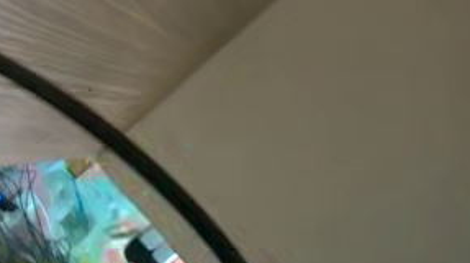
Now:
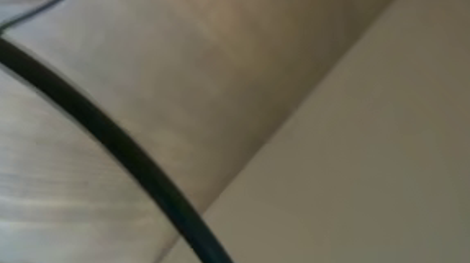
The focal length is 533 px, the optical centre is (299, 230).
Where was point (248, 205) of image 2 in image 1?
[204, 103]
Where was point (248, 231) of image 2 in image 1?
[201, 130]
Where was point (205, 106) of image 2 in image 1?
out of view
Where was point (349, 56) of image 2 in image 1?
out of view
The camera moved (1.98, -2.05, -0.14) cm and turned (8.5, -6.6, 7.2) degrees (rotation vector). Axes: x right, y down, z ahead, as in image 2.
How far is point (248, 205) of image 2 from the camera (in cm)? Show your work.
In image 1: (204, 103)
Lens distortion: small
Corrected for the turn = (204, 103) rotated by (-8.5, 6.6, -7.2) degrees = (258, 194)
Shift in y = 194 - 205 = -11 px
Pixels from centre = 194 - 230 = -36 px
Depth = (focal length * move down - pixels from centre * move ahead) / shift = (533 * (-2.05) - (-36) * (-0.14)) / (-11) = (-1092.65 - 5.04) / (-11) = -1097.69 / (-11) = 99.8 cm
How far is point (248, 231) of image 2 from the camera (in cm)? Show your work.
In image 1: (201, 130)
Lens distortion: small
Corrected for the turn = (201, 130) rotated by (-8.5, 6.6, -7.2) degrees = (258, 220)
Shift in y = 220 - 231 = -11 px
Pixels from centre = 220 - 230 = -10 px
Depth = (focal length * move down - pixels from centre * move ahead) / shift = (533 * (-2.05) - (-10) * (-0.14)) / (-11) = (-1092.65 - 1.4) / (-11) = -1094.05 / (-11) = 99.5 cm
